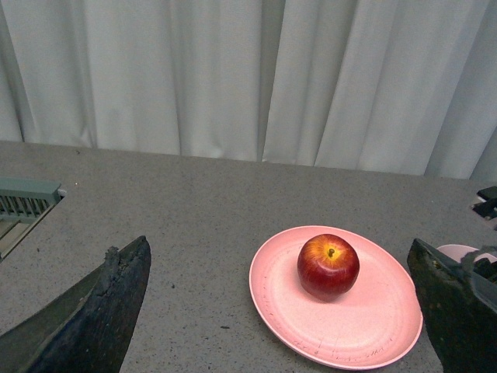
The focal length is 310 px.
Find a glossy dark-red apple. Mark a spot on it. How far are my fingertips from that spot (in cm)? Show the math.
Where the fingertips would meet: pixel (279, 247), depth: about 10.2 cm
Glossy dark-red apple: pixel (328, 266), depth: about 38.1 cm
Ahead = object depth - fingertip depth = 38.1 - 10.2 = 27.9 cm
Right of the fingertips: about 8.8 cm
Down from the fingertips: about 7.5 cm
Straight-line distance = sqrt(ahead^2 + right^2 + down^2) = sqrt(27.9^2 + 8.8^2 + 7.5^2) = 30.2 cm
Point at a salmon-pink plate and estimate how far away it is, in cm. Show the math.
Pixel: (349, 330)
Opposite edges: (254, 257), (417, 338)
Span in pixels = sqrt((417 - 254)^2 + (338 - 257)^2) = 182 px
Real span: about 22.1 cm
Depth = focal length * real span / span in pixels = 310 * 22.1 / 182 = 37.6 cm
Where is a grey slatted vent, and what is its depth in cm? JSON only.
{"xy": [27, 200], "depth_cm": 60.5}
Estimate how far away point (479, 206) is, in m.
0.391
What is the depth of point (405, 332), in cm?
37.1
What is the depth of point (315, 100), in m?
0.665
